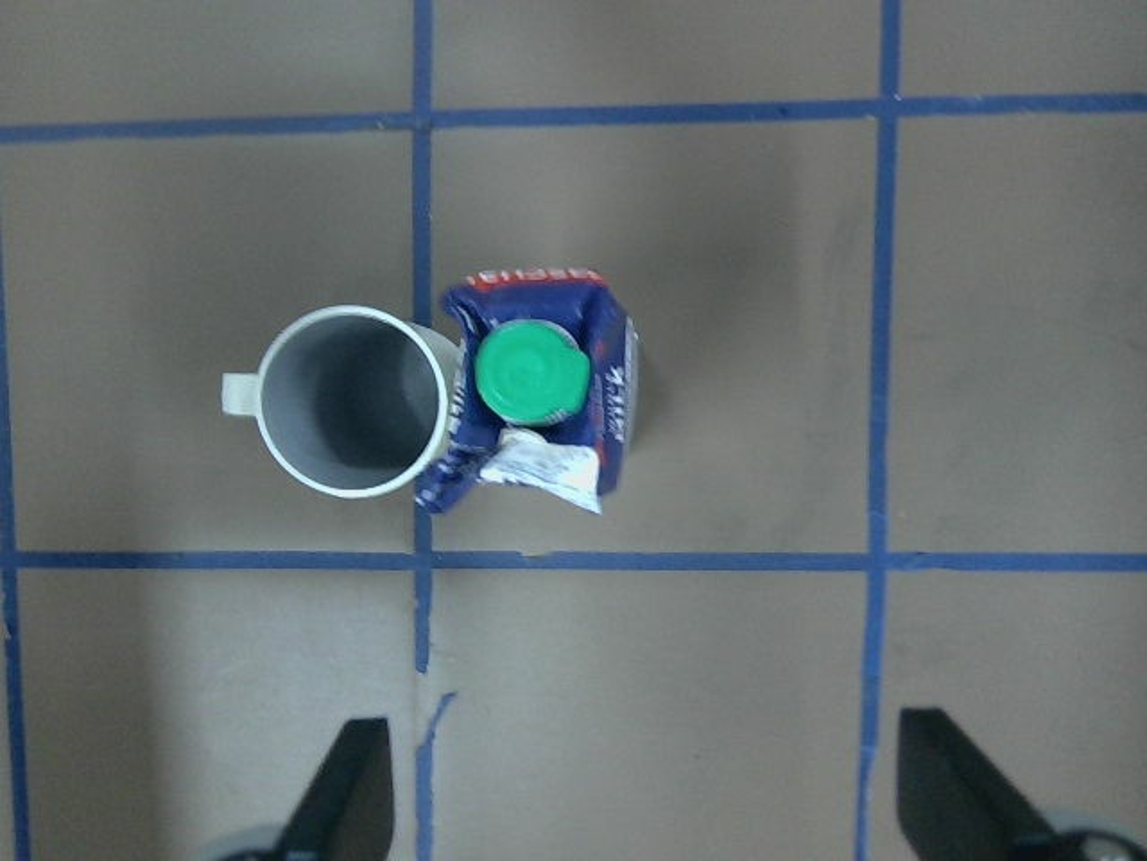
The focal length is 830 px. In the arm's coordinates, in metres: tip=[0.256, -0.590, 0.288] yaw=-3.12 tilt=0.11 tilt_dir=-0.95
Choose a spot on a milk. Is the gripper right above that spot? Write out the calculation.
Milk: pixel (533, 388)
Where the gripper would land: (634, 535)
Gap right in the image ≈ -0.030 m
Gap up in the image ≈ 0.072 m
Image right, in the arm's axes = (cos(yaw), sin(yaw)) = (cos(-3.12), sin(-3.12)) = (-1.000, -0.022)
Image up, in the arm's axes = (-sin(yaw), cos(yaw)) = (0.022, -1.000)
Move = gap right × image right + gap up × image up = -0.030 × (-1.000, -0.022) + 0.072 × (0.022, -1.000) = (0.032, -0.071) m
Target = tip + move = (0.256, -0.590) + (0.032, -0.071) = (0.288, -0.661) m
Distance to move = √(0.032² + (-0.071)²) = 0.078 m
Lined up (within 0.02 m)? 0.078 ≥ 0.02, so no
